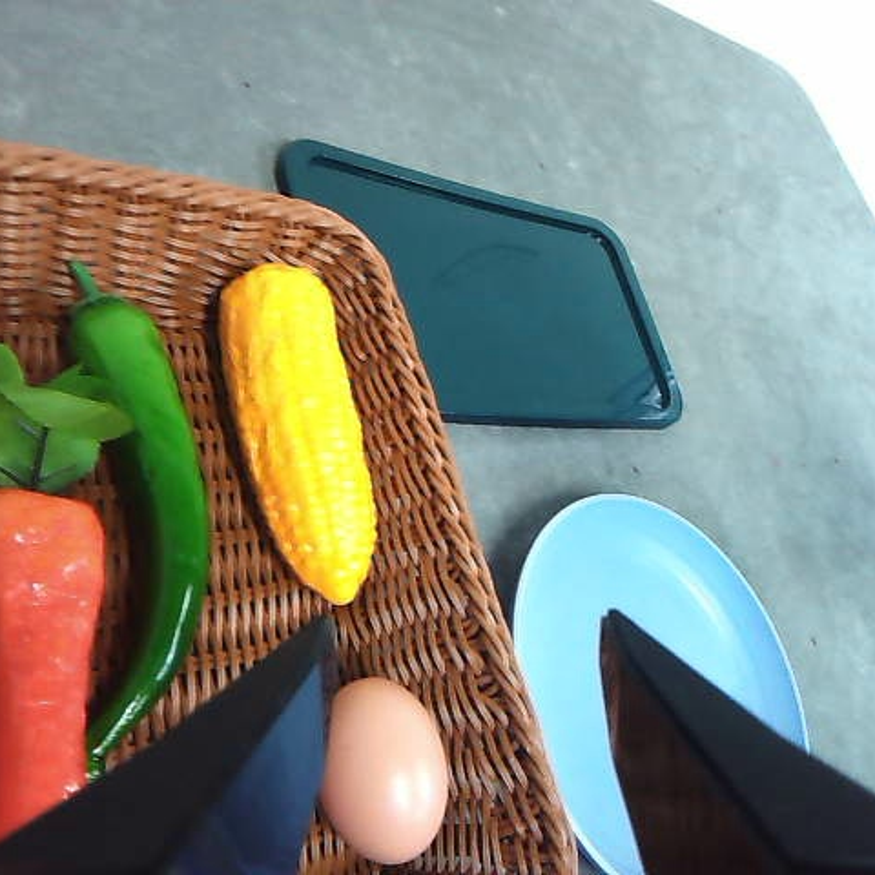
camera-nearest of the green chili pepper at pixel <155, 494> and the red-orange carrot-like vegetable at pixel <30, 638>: The red-orange carrot-like vegetable.
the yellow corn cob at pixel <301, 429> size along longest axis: 0.137 metres.
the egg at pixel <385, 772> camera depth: 0.272 metres.
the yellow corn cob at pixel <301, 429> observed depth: 0.307 metres.
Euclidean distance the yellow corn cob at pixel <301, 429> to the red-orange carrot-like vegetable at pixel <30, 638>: 0.112 metres.
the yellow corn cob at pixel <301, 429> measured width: 0.045 metres.
